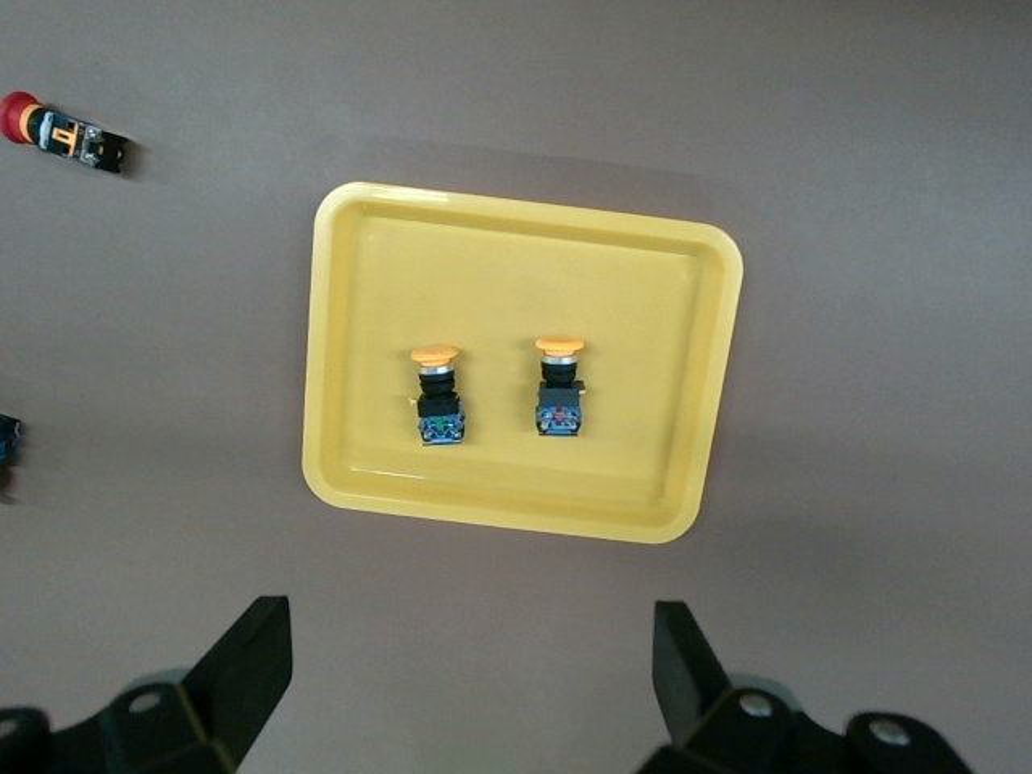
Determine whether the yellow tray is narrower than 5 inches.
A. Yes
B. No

B

